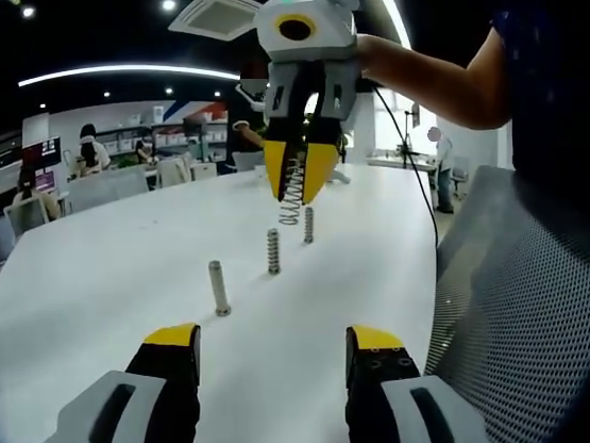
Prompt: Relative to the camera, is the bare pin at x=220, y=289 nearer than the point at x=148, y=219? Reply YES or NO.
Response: YES.

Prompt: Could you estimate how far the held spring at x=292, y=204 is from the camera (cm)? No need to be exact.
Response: 18

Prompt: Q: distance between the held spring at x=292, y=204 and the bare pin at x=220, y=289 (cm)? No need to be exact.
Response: 10

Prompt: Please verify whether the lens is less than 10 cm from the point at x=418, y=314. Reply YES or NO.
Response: NO.

